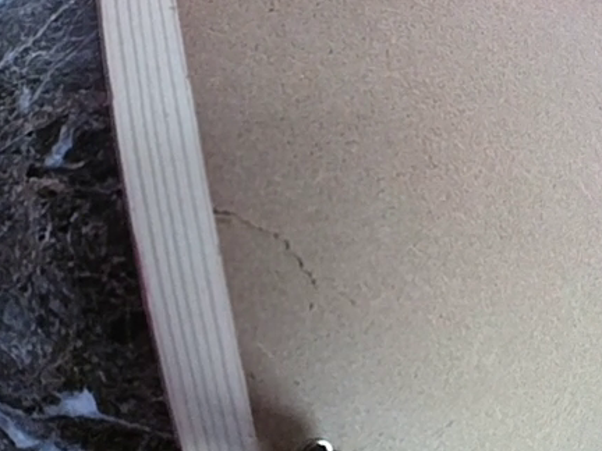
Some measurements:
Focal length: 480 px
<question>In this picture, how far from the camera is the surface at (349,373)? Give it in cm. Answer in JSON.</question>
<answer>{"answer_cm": 11.0}</answer>
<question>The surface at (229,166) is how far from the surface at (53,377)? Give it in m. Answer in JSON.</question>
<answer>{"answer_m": 0.059}</answer>
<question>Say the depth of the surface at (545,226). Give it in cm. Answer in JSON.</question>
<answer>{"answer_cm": 13.6}</answer>
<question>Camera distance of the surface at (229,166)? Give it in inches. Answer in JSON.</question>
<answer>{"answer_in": 3.9}</answer>
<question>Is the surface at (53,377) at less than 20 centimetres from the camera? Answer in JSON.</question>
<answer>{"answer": true}</answer>
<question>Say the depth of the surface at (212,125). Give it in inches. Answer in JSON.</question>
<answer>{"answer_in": 3.9}</answer>
